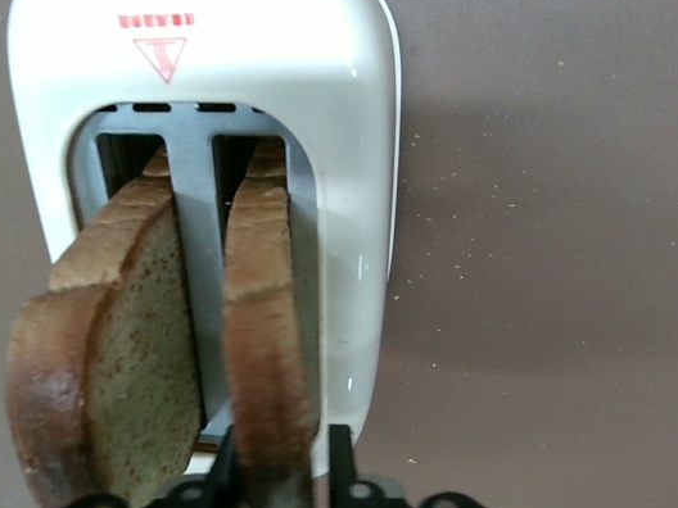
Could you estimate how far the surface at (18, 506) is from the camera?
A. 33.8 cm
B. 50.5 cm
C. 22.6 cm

B

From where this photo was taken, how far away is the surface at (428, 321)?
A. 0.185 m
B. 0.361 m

B

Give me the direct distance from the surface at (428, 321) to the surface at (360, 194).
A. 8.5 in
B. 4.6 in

A

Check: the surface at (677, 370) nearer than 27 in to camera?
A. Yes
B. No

A

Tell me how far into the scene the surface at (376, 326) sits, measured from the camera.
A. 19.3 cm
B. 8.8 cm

A

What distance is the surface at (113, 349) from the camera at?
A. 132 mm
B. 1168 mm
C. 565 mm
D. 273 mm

A

